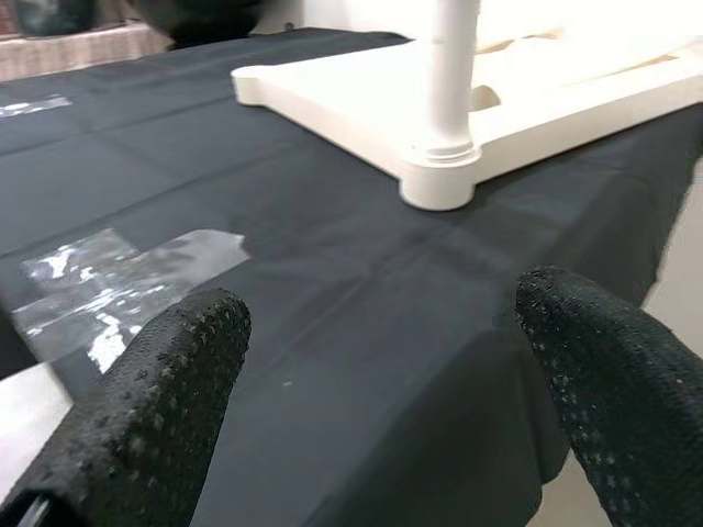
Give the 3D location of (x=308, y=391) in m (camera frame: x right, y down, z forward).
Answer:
(-0.019, 0.052, 0.183)

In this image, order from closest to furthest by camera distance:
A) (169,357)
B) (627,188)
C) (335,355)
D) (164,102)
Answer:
(169,357) → (335,355) → (627,188) → (164,102)

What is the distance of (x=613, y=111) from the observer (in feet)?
1.245

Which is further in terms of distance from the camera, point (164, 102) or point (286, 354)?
point (164, 102)

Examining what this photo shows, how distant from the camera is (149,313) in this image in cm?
22.5

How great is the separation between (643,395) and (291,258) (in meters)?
0.215

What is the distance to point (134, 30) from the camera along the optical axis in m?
1.198

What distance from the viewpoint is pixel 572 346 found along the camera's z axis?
81 mm

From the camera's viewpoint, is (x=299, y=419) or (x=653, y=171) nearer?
(x=299, y=419)

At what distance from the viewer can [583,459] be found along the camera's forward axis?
78 mm

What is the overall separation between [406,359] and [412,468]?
43mm

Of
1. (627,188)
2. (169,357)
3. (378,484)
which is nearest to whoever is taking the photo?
(169,357)

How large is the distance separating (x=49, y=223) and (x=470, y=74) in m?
0.296

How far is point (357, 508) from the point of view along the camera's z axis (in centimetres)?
15.5

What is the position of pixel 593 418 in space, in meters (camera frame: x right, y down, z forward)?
(0.040, 0.026, 0.075)

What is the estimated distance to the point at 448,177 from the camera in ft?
0.961

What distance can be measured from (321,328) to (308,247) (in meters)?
0.074

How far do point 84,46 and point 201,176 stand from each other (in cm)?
107.2

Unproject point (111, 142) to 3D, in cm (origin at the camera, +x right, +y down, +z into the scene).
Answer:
(-23.5, -11.7, 43.3)

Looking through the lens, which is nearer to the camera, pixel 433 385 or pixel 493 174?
pixel 433 385

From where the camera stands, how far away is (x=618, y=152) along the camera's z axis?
1.212 feet

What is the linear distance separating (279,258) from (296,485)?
14.0cm

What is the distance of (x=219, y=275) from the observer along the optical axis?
0.251 meters
